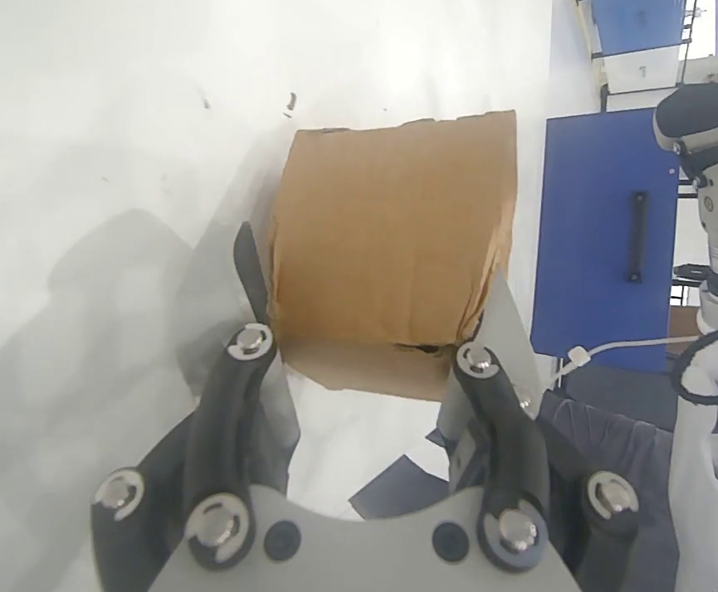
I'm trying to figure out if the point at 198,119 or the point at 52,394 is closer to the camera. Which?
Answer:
the point at 52,394
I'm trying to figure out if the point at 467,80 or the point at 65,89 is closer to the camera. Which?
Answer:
the point at 65,89
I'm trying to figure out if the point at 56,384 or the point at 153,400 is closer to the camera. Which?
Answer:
the point at 56,384
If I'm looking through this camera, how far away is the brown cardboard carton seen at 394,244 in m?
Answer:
0.121 meters
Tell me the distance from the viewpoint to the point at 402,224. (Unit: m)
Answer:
0.123 meters
